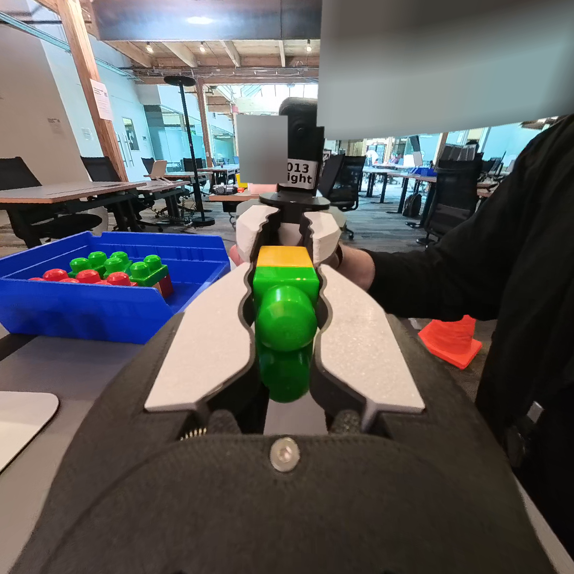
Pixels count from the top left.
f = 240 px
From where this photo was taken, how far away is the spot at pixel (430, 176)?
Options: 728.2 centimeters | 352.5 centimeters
352.5 centimeters
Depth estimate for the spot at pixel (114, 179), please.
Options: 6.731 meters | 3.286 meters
3.286 meters
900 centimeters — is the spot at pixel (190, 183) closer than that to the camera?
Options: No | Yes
Yes
